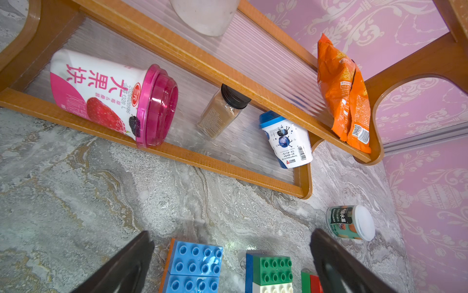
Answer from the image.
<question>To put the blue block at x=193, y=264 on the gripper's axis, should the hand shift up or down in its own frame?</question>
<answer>Down</answer>
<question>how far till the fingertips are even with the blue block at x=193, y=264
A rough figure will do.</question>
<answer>0.05 metres</answer>
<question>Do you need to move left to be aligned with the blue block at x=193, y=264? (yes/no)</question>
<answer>Yes</answer>
